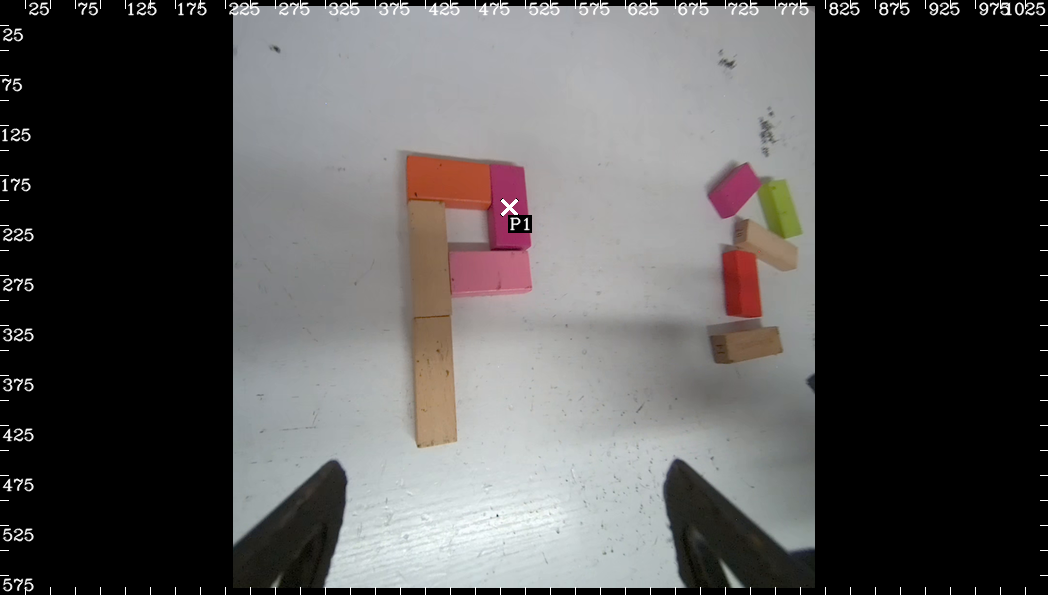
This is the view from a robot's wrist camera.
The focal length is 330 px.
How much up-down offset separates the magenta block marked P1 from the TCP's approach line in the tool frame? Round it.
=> 3 centimetres up
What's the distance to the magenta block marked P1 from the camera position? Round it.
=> about 24 centimetres
